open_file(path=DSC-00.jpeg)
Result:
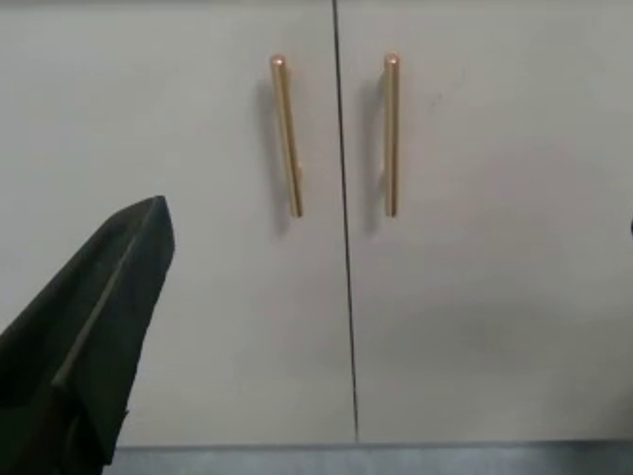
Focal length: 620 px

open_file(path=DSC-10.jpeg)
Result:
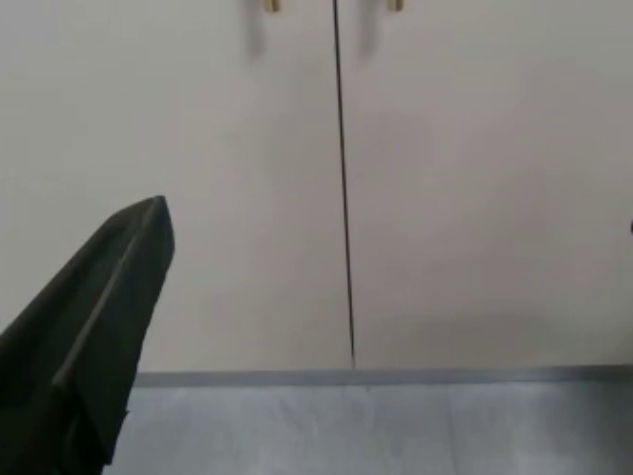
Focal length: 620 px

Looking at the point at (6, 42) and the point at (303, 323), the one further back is the point at (303, 323).
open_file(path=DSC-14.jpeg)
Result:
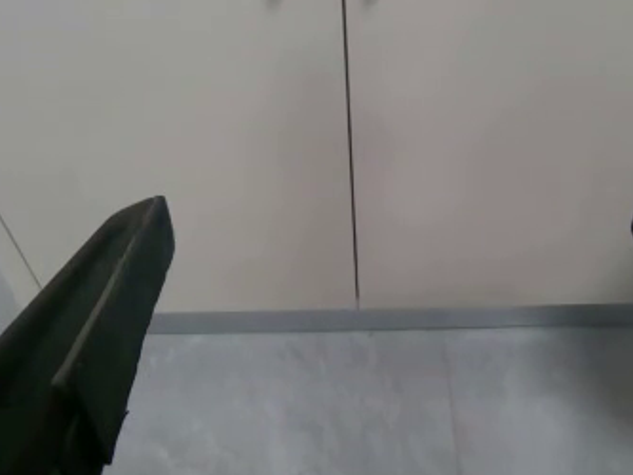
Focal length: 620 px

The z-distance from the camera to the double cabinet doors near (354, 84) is six hundred fourteen millimetres.
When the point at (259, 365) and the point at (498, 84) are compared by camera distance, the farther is the point at (259, 365).
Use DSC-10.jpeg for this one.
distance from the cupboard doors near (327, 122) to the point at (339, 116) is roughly eleven millimetres
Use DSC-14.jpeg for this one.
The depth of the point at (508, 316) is nine hundred thirty-three millimetres.
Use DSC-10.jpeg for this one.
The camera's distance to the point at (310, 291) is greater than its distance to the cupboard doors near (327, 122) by one hundred fifty-two millimetres.
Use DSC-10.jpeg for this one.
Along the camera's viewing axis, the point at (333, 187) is five hundred seventy-two millimetres out.
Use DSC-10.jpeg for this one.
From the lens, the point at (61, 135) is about five hundred forty-three millimetres away.
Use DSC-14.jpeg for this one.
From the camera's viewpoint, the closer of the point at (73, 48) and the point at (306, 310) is the point at (73, 48).
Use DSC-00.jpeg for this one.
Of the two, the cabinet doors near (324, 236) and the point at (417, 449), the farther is the point at (417, 449).
